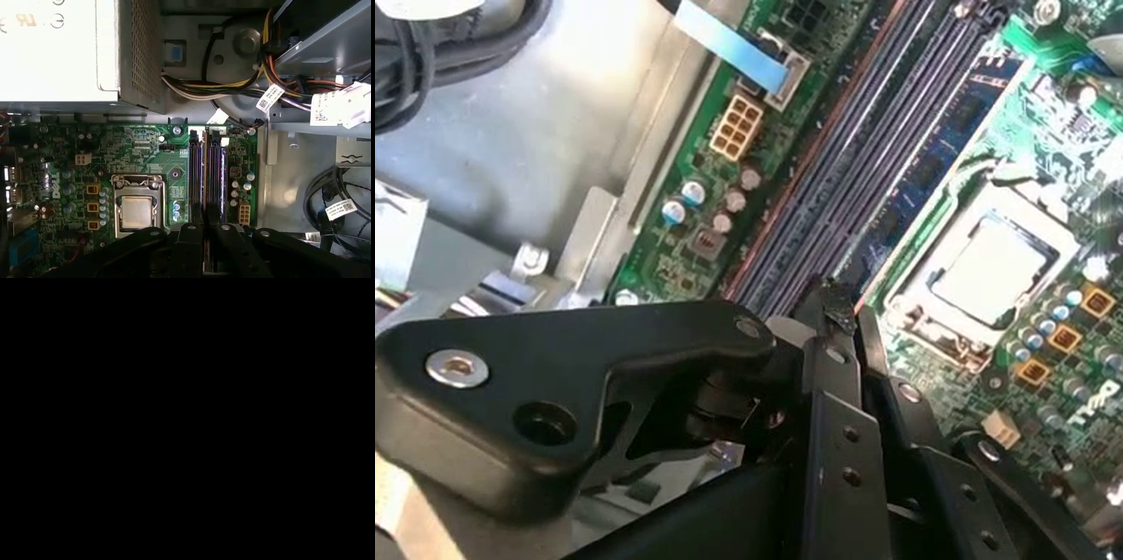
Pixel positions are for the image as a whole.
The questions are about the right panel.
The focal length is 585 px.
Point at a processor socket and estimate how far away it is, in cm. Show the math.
Position in the image: (989, 267)
Edges: (922, 344), (1036, 205)
Size in the image = √((1036 − 922)² + (344 − 205)²) = 180 px
True size ≈ 6.7 cm
Distance = focal length × true size / size in the image = 585 × 6.7 / 180 = 21.8 cm
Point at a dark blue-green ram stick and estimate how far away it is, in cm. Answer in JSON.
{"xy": [940, 153], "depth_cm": 19.9}
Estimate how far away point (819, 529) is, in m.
0.070
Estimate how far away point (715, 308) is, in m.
0.113
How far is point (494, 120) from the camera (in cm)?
20.6
